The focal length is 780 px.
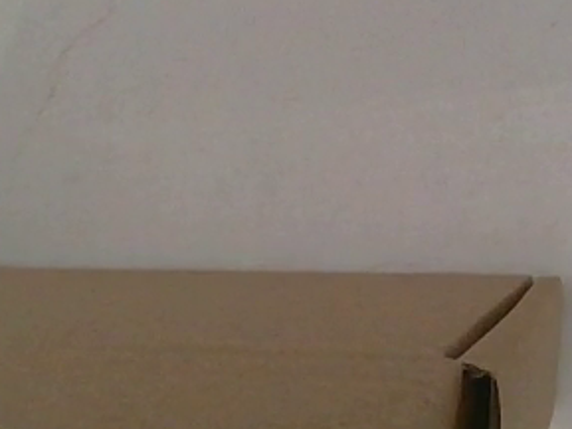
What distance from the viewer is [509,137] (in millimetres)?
283

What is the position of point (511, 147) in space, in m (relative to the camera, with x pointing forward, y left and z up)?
(0.282, -0.084, 0.025)

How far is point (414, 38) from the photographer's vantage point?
11.80 inches

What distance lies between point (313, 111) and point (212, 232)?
6.4 centimetres

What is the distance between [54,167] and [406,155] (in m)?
0.158

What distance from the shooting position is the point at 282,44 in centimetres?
32.0

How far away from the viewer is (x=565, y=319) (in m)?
0.270

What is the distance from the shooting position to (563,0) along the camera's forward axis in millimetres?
280

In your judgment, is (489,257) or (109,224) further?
(109,224)

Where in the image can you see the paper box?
(107,352)

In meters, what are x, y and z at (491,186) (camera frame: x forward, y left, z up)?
(0.284, -0.077, 0.010)

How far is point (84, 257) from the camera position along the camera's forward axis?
346 mm

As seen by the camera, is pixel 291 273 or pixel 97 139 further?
pixel 97 139

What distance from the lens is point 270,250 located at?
0.314 meters

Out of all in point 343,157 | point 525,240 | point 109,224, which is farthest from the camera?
point 109,224

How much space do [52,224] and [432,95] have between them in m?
0.175

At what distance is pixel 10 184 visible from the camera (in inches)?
14.30

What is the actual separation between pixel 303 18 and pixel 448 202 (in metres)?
0.096
